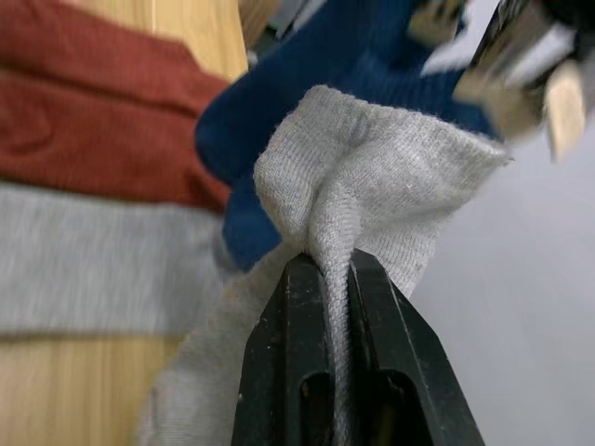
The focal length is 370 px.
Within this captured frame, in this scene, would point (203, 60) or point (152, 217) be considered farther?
point (203, 60)

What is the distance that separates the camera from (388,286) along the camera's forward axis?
74 mm

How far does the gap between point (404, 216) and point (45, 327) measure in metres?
0.18

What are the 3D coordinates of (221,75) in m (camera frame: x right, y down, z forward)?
(-0.076, -0.143, 0.356)

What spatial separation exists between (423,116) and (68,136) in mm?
221

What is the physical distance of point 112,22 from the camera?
0.29 metres

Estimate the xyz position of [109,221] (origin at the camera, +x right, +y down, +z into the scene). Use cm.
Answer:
(-11.6, 0.0, 22.0)

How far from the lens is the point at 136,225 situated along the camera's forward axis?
0.23 m

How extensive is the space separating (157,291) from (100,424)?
2.88 inches

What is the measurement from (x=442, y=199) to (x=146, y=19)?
34.2 cm

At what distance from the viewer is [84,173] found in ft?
0.72

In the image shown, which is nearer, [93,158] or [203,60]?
[93,158]

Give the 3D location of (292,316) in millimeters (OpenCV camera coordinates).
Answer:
(-1, 17, 65)

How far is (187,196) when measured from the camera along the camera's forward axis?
0.847 ft

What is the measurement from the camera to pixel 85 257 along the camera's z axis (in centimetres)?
20.4

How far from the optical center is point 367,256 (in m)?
0.09

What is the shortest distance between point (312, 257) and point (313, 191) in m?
0.02

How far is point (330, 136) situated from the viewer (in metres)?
0.10

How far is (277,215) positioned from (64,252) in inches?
6.33

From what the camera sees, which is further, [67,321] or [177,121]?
[177,121]

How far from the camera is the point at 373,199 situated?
0.293 ft
